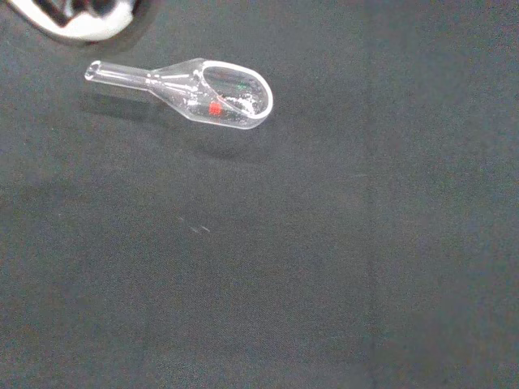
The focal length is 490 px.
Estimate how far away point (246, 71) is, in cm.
30.0
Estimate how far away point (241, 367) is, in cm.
24.9
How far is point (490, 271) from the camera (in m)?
0.302
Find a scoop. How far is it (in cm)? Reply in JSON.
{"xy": [215, 92], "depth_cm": 29.2}
